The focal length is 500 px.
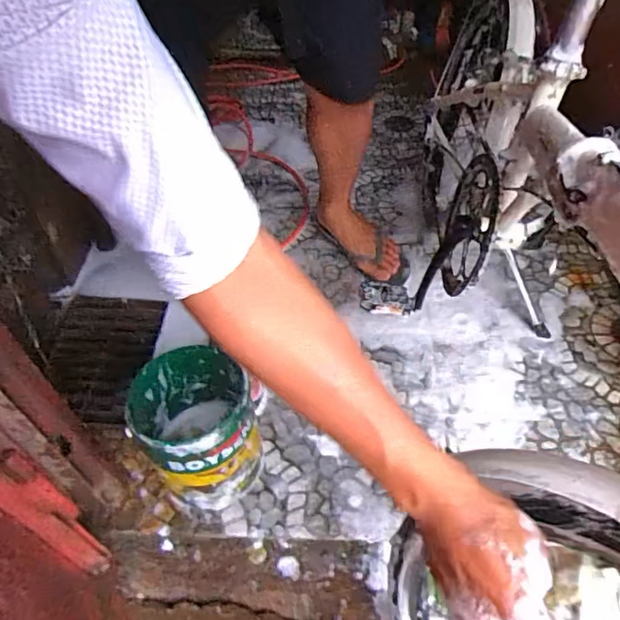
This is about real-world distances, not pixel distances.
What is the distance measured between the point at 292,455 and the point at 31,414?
0.406 metres

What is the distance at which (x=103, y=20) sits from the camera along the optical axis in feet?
0.727

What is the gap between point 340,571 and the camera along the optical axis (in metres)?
0.729

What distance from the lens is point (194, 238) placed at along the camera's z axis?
30.7 centimetres

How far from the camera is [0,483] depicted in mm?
451

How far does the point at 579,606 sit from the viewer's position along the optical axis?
1.143 feet

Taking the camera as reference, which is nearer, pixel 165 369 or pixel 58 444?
pixel 58 444

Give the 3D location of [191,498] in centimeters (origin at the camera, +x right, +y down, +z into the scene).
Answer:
(-17.4, 27.7, 73.8)

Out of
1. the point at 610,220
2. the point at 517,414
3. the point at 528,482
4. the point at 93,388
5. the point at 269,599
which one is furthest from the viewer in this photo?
the point at 93,388

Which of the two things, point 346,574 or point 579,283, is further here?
point 579,283

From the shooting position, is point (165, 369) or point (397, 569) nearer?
point (397, 569)

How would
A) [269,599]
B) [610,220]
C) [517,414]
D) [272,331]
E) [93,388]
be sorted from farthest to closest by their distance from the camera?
[93,388] → [517,414] → [269,599] → [610,220] → [272,331]

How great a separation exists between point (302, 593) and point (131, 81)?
70.7 centimetres

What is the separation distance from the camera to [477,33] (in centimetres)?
106.6

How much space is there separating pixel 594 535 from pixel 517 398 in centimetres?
52.9

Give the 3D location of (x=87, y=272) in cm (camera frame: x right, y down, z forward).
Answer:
(-49.7, -8.3, 111.9)

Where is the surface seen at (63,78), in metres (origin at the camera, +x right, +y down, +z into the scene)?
(-0.111, -0.104, 0.226)

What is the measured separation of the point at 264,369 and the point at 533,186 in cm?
47.0

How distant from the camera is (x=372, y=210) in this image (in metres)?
1.240

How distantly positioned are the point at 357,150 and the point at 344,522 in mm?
612

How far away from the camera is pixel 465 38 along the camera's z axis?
111.2 centimetres

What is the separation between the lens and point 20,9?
0.640ft

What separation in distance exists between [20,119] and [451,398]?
0.797m
